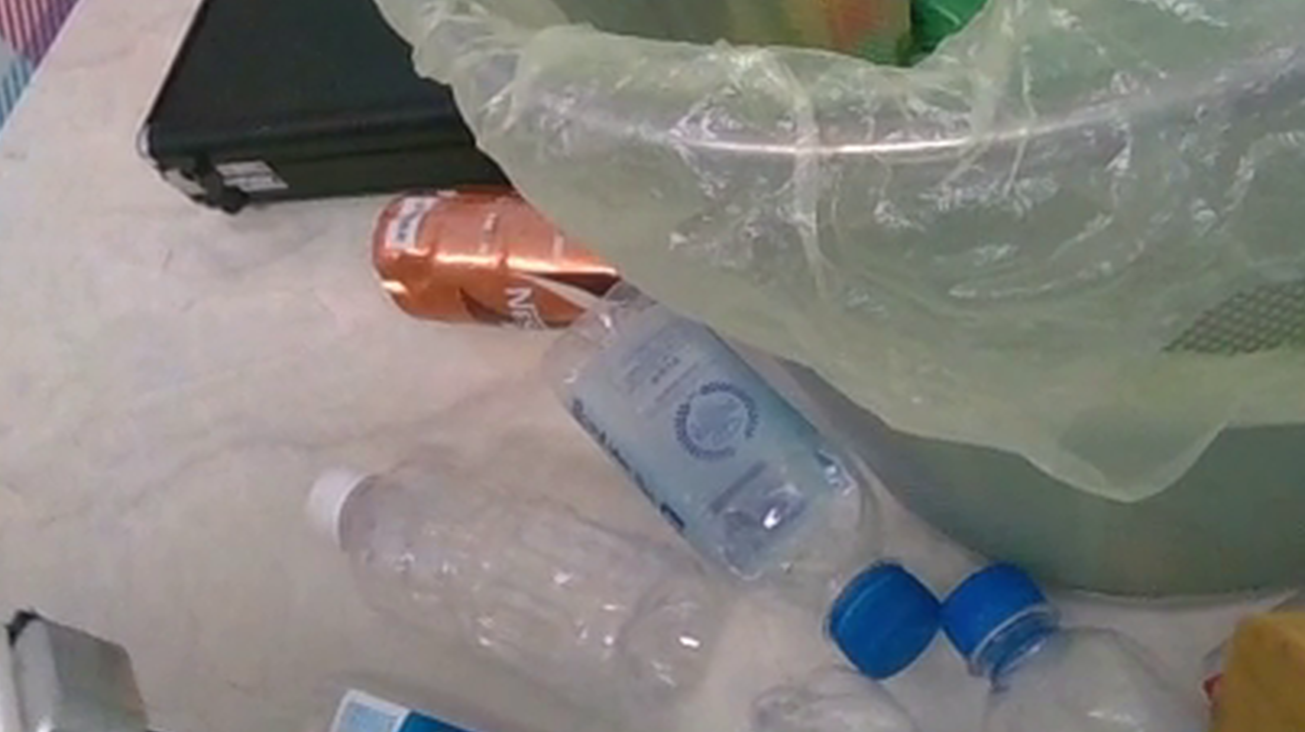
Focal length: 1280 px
Question: What size is the blue-capped bottle at pixel column 749, row 484 along its longest edge?
A: 3.5 cm B: 1.6 cm C: 7.5 cm D: 16.3 cm
Answer: D

Question: What's the distance to the white cap at pixel column 338, row 484 from the camera position?
A: 26.1 cm B: 49.1 cm
Answer: B

Question: Let's figure out how wide the blue-capped bottle at pixel column 749, row 484 is.
A: 5.5 cm B: 10.9 cm C: 2.7 cm
Answer: A

Question: Please tell me the depth of the blue-capped bottle at pixel column 749, row 484 as seen from the camera.
A: 40.5 cm B: 68.9 cm C: 117.3 cm
Answer: A

